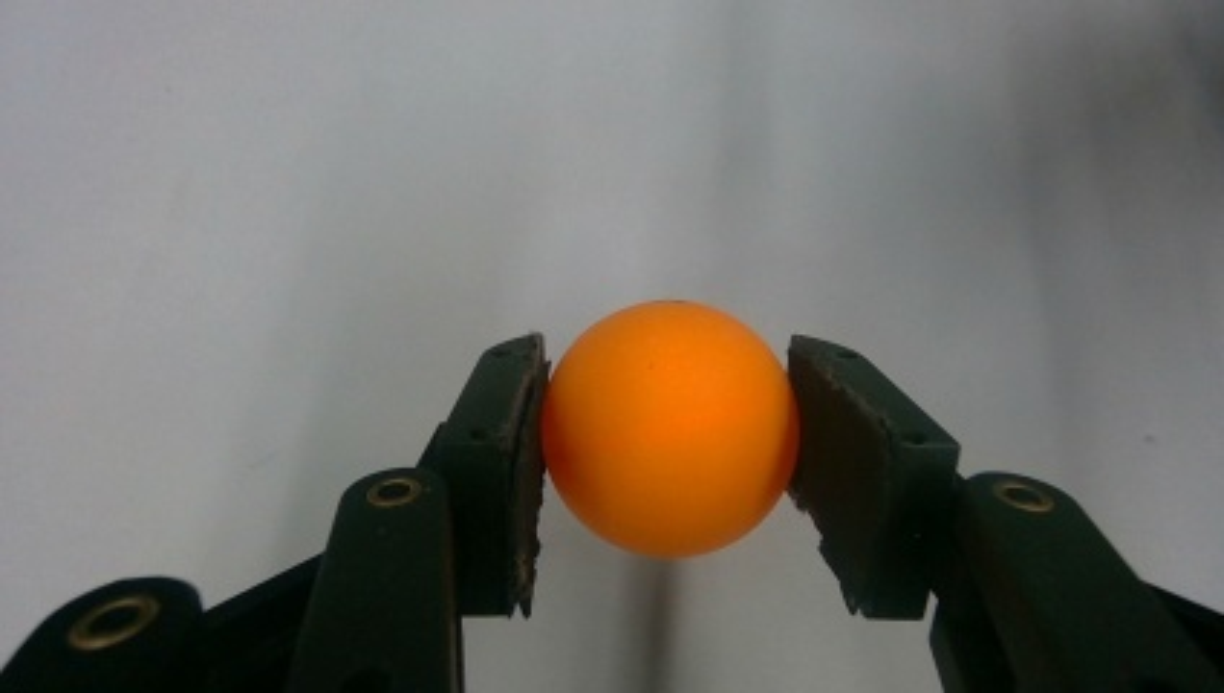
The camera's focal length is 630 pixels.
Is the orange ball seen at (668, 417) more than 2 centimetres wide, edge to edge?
yes

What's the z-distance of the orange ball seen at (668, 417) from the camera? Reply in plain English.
The distance from the camera to the orange ball seen at (668, 417) is 73 millimetres.

